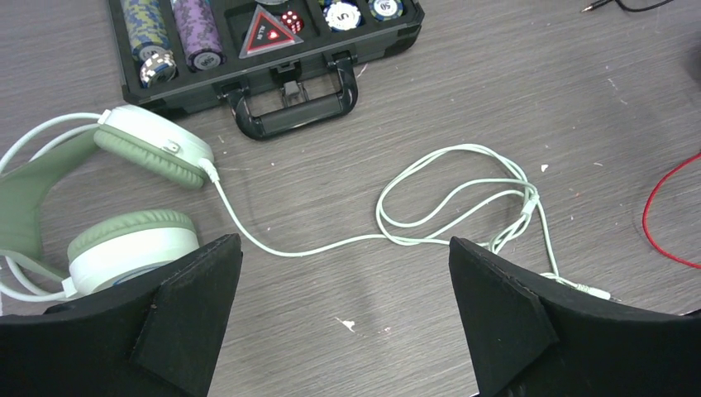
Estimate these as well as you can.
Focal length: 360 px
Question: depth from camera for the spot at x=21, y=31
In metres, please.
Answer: 0.438 m

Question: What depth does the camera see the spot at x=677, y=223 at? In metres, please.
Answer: 0.393 m

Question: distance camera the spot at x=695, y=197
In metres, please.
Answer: 0.403 m

